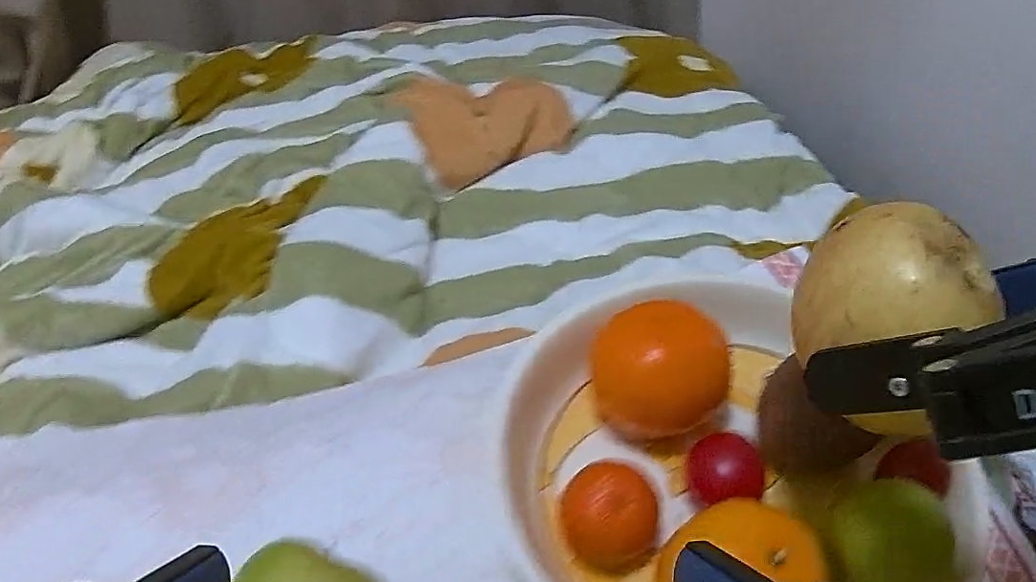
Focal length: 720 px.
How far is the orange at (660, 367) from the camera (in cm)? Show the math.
Actual span: about 5.4 cm
Edges: (652, 301), (669, 436)
Span in pixels = sqrt((669 - 652)^2 + (436 - 301)^2) = 136 px
Depth = focal length * actual span / span in pixels = 720 * 5.4 / 136 = 28.6 cm
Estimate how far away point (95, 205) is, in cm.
72.6
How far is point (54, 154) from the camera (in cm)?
84.5
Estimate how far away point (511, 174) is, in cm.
77.5
